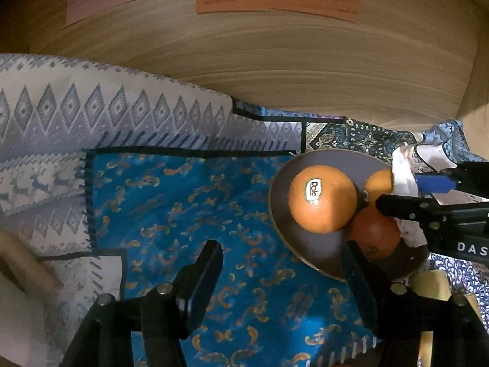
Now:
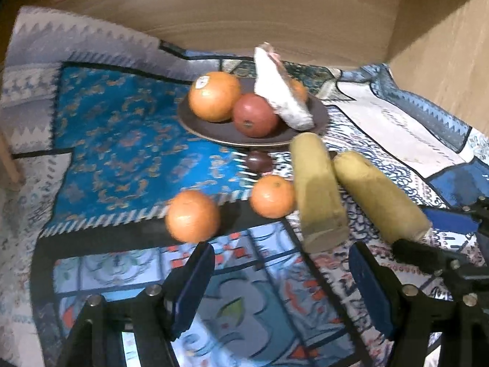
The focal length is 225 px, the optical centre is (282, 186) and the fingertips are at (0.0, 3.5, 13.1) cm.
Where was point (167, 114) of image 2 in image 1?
[250, 209]
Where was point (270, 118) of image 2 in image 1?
[394, 242]
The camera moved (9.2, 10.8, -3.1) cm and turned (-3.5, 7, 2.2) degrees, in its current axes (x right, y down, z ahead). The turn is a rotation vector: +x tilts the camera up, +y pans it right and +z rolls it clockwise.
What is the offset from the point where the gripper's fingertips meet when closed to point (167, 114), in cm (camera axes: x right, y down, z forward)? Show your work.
In image 1: (250, 209)
Lens distortion: too large to triangulate
Depth ~ 26.2 cm
Right of the camera ~ -15.4 cm
Down from the camera ~ -9.6 cm
From the fingertips = (right, down, depth) - fingertips = (-15.4, -9.6, 26.2) - (0.0, 3.5, 13.1) = (-15.4, -13.1, 13.1) cm
Would closing now pinch that exact spot? no
